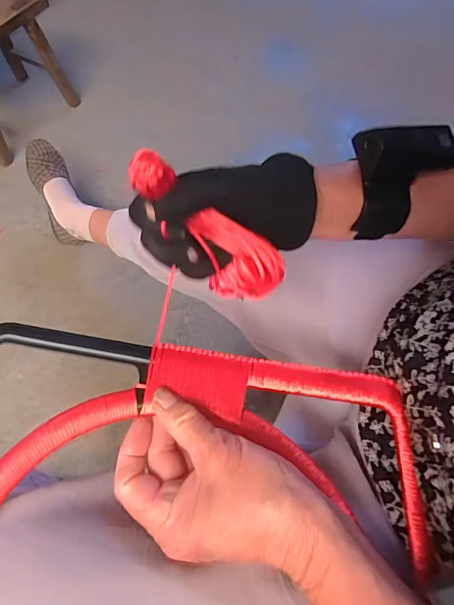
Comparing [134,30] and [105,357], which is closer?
[105,357]

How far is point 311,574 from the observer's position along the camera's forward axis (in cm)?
25.2

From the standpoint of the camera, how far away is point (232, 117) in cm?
123.0

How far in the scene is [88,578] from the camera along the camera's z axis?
25.9 centimetres

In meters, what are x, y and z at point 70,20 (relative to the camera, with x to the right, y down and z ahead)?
(-0.567, -1.031, 1.300)

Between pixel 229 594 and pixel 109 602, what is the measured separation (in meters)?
0.068

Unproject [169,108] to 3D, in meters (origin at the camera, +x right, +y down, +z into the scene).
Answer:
(-0.175, -0.590, 1.165)

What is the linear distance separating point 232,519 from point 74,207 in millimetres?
724

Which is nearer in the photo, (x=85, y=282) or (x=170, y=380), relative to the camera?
(x=170, y=380)

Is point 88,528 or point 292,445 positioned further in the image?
point 292,445

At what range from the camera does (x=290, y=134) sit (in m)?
1.336

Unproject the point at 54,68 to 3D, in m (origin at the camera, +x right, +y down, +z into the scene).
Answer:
(-0.466, -0.633, 0.979)

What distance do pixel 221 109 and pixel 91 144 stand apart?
417mm

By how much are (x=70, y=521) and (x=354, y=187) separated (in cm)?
30.9

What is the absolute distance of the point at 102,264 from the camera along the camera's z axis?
886 millimetres

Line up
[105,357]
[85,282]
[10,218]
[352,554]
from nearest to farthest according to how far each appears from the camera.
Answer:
1. [352,554]
2. [105,357]
3. [85,282]
4. [10,218]

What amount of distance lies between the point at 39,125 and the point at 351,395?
1099 millimetres

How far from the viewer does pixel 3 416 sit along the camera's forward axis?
0.786 m

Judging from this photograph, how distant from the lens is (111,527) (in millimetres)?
286

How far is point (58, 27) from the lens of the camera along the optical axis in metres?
1.309

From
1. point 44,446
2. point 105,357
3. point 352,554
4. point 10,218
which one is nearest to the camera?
point 352,554

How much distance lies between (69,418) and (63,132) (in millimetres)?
1017

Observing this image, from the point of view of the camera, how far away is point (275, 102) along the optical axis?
1.291 meters
